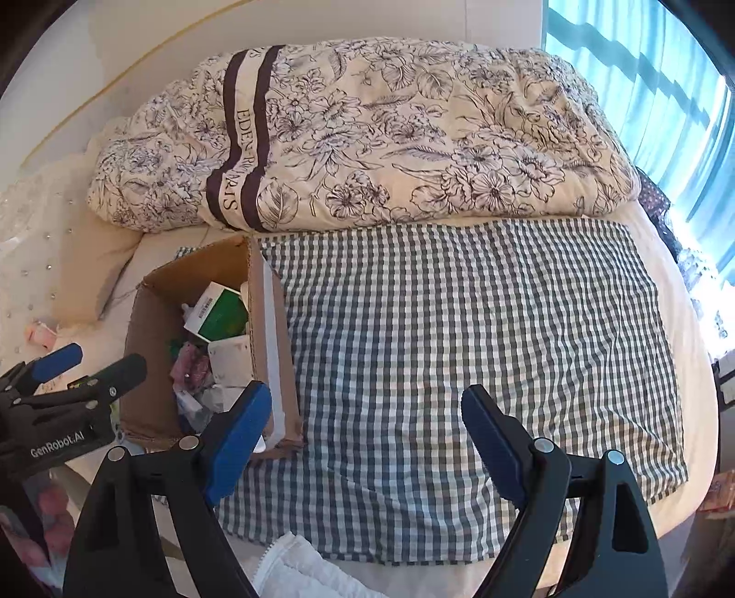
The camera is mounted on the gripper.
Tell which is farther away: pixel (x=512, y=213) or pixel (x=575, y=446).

Pixel (x=512, y=213)

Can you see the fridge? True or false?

False

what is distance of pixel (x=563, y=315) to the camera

Roughly 35.2 cm

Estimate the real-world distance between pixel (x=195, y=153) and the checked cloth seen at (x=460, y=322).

Roughly 76.8 cm

